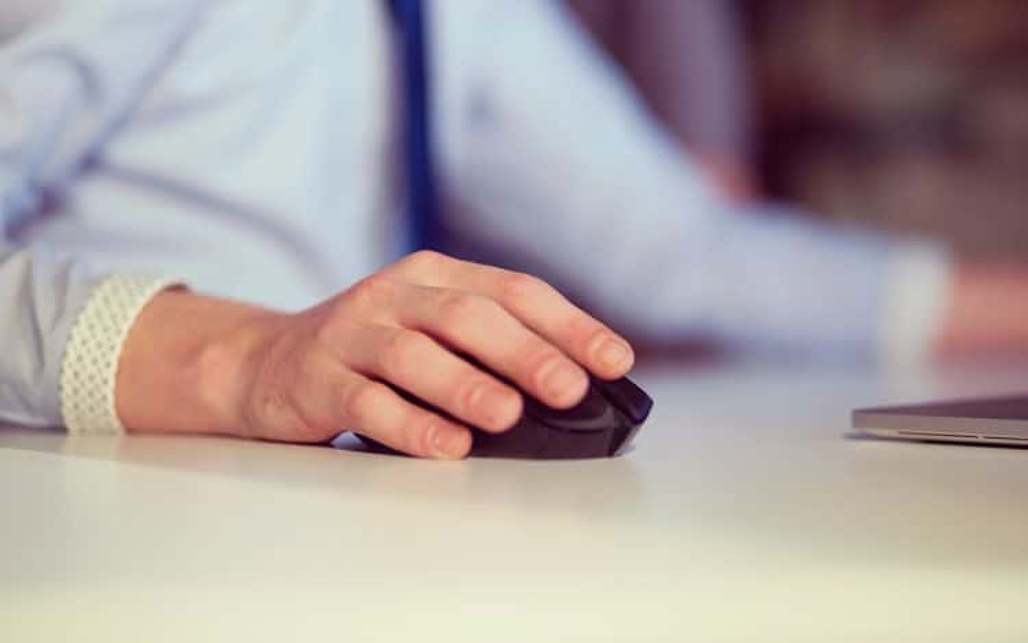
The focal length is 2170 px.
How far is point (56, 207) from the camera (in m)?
1.11
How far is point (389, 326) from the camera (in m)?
0.78
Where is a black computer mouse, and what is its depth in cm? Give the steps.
Pixel: (569, 427)
Edge pixels: (363, 440), (651, 407)
Apparent size = √((651 − 363)² + (440 − 407)²) = 290 px
True size ≈ 10.2 cm
Depth = focal length × true size / apparent size = 2170 × 10.2 / 290 = 76.3 cm
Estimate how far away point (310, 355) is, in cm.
79.2
